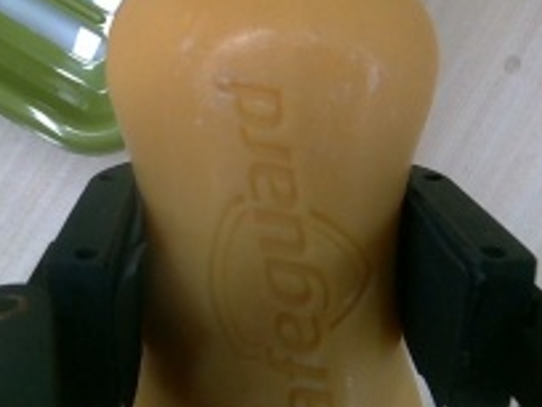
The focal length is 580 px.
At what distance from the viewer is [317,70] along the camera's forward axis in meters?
0.075

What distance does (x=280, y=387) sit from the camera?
0.082 meters

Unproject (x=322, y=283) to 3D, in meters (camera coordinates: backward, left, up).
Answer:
(-0.081, -0.007, -0.011)

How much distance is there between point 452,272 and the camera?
3.06 inches

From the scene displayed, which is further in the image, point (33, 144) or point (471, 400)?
point (33, 144)

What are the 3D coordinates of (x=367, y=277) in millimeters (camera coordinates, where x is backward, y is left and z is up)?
(-85, -14, -11)

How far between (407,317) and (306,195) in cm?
2.8

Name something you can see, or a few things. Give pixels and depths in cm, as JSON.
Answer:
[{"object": "orange soap bar", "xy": [272, 238], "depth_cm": 7.9}]

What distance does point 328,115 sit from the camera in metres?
0.077

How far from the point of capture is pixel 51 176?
18.7 centimetres

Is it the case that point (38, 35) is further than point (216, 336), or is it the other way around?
point (38, 35)

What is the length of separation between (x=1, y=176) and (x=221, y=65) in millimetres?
138

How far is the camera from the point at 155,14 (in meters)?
0.077

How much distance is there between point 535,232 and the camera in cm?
22.4

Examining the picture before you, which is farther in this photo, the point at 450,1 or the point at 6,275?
the point at 450,1

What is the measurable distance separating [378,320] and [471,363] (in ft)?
0.048

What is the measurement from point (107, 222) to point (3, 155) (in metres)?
0.124

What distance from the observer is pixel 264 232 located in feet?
0.259
